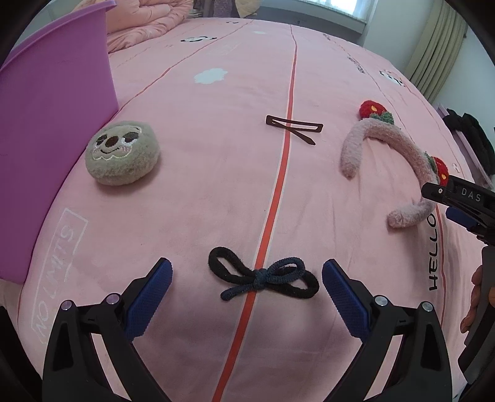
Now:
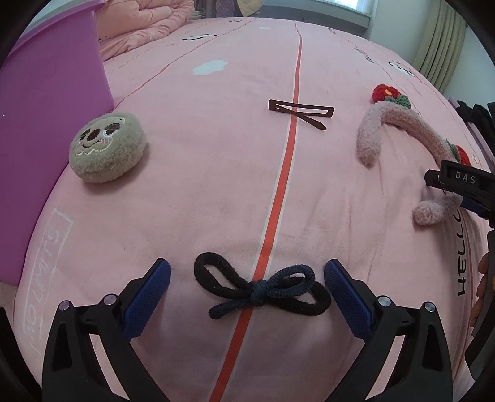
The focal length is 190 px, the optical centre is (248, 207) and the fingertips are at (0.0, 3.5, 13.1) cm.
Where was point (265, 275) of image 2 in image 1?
[264, 265]
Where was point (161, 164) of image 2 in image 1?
[173, 170]
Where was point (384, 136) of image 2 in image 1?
[365, 150]
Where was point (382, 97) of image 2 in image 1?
[368, 113]
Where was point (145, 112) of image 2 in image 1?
[152, 119]
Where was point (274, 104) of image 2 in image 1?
[270, 119]
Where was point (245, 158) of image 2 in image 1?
[245, 166]
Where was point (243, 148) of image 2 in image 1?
[244, 160]
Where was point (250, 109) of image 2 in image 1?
[248, 121]
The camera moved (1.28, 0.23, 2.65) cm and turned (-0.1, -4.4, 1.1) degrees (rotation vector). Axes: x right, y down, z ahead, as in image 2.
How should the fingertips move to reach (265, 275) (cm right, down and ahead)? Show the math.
In image 1: (264, 265)
Lens distortion: small
Without the rotation = (264, 265) rotated by (0.1, 4.4, -1.1) degrees = (280, 265)
Disparity in x = 280 - 265 = 15 px
Pixels from centre = 280 - 248 = 32 px
Depth = (focal length * move right - pixels from centre * move ahead) / disparity = (190 * 1.28 - 32 * 2.65) / 15 = (243.2 - 84.8) / 15 = 158.4 / 15 = 10.6 cm
Right of the camera: about 1.0 cm
Down from the camera: about 4.0 cm
Offset = (right, down, depth) - fingertips = (1.0, 4.0, 10.6) - (0.0, 3.5, 13.1) = (1.0, 0.5, -2.5) cm
Between the fingers? maybe
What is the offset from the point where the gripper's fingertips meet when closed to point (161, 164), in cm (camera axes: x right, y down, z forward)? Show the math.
In image 1: (173, 170)
Lens distortion: small
Without the rotation = (173, 170) rotated by (0.1, 4.4, -1.1) degrees = (189, 172)
Disparity in x = 189 - 161 = 28 px
Pixels from centre = 189 - 248 = -59 px
Depth = (focal length * move right - pixels from centre * move ahead) / disparity = (190 * 1.28 - (-59) * 2.65) / 28 = (243.2 - (-156.35)) / 28 = 399.55 / 28 = 14.3 cm
Right of the camera: about -7.2 cm
Down from the camera: about -3.5 cm
Offset = (right, down, depth) - fingertips = (-7.2, -3.5, 14.3) - (0.0, 3.5, 13.1) = (-7.2, -7.0, 1.2) cm
Between the fingers? no
